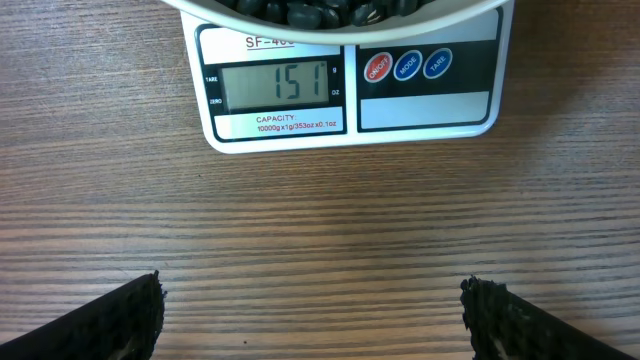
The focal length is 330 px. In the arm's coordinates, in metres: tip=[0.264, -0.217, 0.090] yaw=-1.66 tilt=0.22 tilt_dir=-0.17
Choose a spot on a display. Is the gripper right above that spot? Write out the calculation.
Display: at (281, 84)
Where the gripper would land: (316, 197)
Offset right in the picture ≈ -0.018 m
Offset up in the picture ≈ 0.063 m
Picture right, in the arm's axes = (cos(yaw), sin(yaw)) = (cos(-1.66), sin(-1.66)) = (-0.089, -0.996)
Picture up, in the arm's axes = (-sin(yaw), cos(yaw)) = (0.996, -0.089)
Move = offset right · picture right + offset up · picture up = -0.018 · (-0.089, -0.996) + 0.063 · (0.996, -0.089) = (0.064, 0.012) m
New position = tip + move = (0.264, -0.217) + (0.064, 0.012) = (0.328, -0.205) m
Length of the move = √(0.064² + 0.012²) = 0.065 m
Lined up (within 0.02 m)? 0.065 ≥ 0.02, so no
